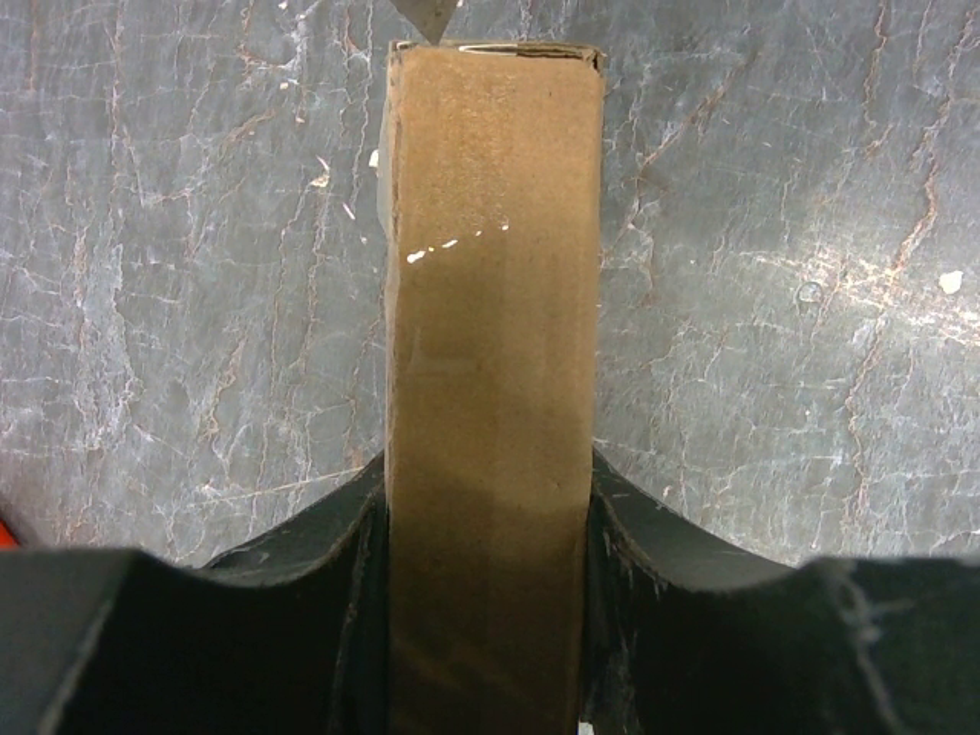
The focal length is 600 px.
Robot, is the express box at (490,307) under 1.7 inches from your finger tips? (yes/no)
no

